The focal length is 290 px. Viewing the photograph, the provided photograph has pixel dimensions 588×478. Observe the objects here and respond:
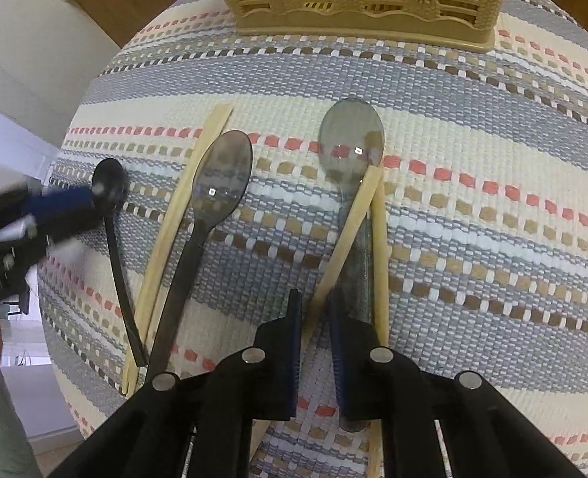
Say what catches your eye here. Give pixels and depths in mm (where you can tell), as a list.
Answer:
- dark-handled spoon (217,193): 146 mm
- clear-handled spoon (351,145)
- striped woven mat (505,187): 114 mm

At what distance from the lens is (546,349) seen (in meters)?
0.095

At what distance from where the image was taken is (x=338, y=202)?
13.7 cm

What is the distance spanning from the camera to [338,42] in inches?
6.06

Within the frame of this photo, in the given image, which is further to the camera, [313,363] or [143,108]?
[143,108]

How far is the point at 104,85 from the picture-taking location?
22.3 cm

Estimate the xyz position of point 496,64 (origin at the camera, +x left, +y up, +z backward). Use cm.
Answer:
(-12.5, 11.0, -12.3)

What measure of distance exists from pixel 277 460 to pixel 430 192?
0.161m

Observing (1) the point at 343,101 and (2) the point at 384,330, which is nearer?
(2) the point at 384,330

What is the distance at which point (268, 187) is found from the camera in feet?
0.487

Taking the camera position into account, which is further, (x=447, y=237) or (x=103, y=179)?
(x=103, y=179)

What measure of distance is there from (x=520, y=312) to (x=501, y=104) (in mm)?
114

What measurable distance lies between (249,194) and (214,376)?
0.332 feet

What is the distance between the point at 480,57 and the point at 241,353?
203 mm

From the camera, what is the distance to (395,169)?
0.432 feet

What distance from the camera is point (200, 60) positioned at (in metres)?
0.184

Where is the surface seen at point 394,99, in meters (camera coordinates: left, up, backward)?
(-0.054, 0.076, -0.138)

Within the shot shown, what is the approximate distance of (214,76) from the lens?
17.6 centimetres
